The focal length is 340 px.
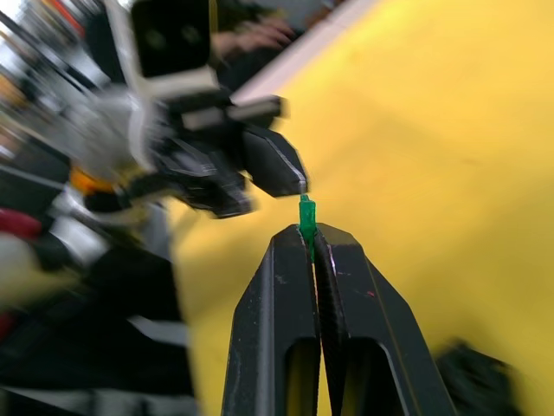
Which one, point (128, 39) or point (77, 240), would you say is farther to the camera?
point (77, 240)

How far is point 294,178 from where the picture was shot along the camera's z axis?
13.3 cm

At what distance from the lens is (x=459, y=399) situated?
170mm

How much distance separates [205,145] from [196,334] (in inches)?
9.10

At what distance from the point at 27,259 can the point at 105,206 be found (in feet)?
0.26

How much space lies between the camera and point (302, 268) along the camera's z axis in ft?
0.23

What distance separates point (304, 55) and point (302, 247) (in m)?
0.57

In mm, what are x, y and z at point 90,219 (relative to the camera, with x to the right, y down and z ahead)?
(-178, 13, 320)

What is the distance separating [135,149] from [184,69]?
0.05m

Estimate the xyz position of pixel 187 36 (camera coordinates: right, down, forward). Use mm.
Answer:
(-46, -86, 172)

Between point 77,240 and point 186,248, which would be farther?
point 186,248

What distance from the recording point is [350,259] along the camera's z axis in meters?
0.07

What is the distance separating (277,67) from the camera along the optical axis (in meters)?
0.61

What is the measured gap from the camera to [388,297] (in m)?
0.07

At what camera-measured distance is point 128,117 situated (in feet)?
0.81

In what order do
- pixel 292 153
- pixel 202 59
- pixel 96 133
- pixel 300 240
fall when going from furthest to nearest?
pixel 96 133 > pixel 202 59 > pixel 292 153 > pixel 300 240

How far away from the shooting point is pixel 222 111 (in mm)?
178

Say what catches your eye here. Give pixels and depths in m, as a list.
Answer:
- green fuse (305, 215): 0.093 m
